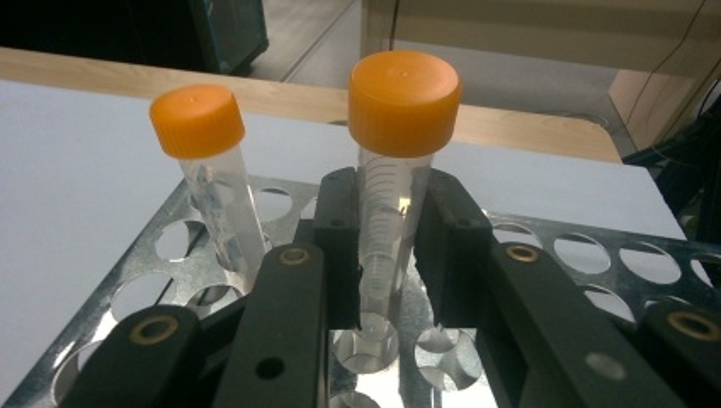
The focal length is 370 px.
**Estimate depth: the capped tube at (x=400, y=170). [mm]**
Roughly 66 millimetres

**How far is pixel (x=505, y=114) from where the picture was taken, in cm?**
Roughly 37.0 centimetres

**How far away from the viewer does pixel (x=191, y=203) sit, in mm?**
Roughly 144 millimetres

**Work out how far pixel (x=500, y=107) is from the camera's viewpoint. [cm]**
Roughly 167.0 centimetres

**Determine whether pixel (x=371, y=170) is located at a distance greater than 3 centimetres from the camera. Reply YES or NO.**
YES

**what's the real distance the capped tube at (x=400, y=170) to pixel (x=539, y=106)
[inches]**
Roughly 74.0 inches

